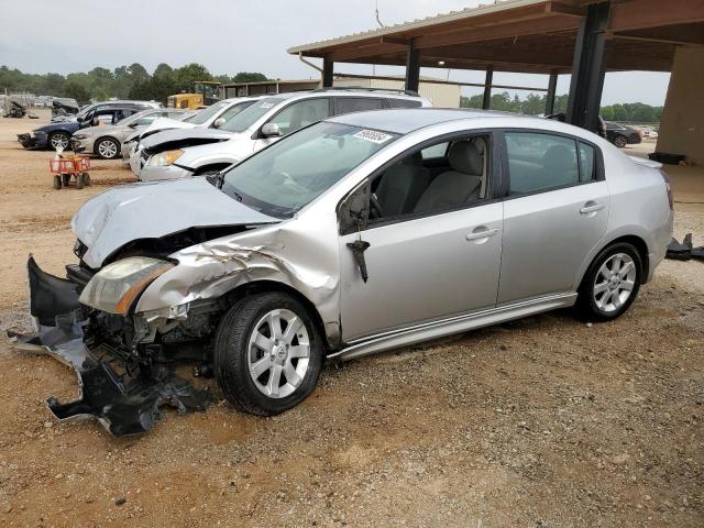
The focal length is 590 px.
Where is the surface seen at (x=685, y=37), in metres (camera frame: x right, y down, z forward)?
(8.44, -5.72, 14.91)

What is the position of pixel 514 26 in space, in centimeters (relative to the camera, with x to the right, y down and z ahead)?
(366, -534, 1329)

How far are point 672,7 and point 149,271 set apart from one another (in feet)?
34.6

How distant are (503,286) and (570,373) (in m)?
0.73

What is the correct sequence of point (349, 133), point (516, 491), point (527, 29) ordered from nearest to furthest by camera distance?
point (516, 491) < point (349, 133) < point (527, 29)

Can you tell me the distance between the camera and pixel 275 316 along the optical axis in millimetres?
3244

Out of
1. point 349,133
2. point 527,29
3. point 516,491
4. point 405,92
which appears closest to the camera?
point 516,491

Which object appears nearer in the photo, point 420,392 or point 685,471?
point 685,471

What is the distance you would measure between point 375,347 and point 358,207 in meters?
0.87

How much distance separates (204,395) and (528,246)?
2354 millimetres

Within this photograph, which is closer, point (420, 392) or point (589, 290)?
point (420, 392)

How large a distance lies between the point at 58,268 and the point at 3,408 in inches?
102

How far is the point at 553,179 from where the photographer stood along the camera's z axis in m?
4.30

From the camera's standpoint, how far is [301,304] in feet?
11.1

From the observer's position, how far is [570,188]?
4340mm

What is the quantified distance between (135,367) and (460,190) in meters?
2.36

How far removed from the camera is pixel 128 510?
2.57 metres

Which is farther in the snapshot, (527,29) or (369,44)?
(369,44)

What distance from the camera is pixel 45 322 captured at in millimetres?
3924

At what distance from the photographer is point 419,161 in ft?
13.4

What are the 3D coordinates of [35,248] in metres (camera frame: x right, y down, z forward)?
(-3.47, -0.18, 6.47)

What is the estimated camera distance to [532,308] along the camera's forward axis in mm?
4336

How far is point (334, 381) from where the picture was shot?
12.3ft
